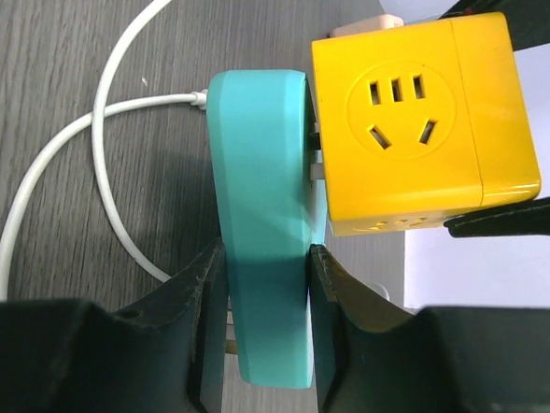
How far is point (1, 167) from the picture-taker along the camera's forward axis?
115 millimetres

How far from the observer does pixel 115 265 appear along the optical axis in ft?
0.48

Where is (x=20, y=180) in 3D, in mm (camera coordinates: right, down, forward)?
(-84, -8, 119)

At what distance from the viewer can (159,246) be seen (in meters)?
0.17

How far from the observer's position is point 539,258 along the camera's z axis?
1.598ft

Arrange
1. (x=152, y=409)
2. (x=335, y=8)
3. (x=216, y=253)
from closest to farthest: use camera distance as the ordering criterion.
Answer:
1. (x=152, y=409)
2. (x=216, y=253)
3. (x=335, y=8)

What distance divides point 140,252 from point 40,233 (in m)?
0.04

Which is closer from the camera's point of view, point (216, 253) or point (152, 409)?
point (152, 409)

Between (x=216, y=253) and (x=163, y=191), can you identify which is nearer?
(x=216, y=253)

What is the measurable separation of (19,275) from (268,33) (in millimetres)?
207

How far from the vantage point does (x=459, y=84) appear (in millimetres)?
103

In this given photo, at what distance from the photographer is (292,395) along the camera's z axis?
26.1 centimetres

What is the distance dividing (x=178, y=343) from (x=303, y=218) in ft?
0.20

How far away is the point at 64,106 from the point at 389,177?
0.380 feet

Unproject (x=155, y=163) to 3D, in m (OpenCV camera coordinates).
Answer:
(-0.054, -0.020, 0.165)

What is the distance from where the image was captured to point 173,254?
0.566 ft

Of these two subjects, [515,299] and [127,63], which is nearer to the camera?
[127,63]

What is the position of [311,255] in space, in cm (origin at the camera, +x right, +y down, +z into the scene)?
(1.3, 1.7, 12.8)

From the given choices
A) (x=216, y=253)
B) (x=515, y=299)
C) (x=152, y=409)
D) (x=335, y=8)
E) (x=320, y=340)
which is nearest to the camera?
(x=152, y=409)

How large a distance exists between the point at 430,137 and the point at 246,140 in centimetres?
5.2

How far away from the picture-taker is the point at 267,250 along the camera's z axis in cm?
12.4

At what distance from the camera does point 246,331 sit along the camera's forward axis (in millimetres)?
142

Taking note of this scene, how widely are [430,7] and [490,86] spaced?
1.918 feet
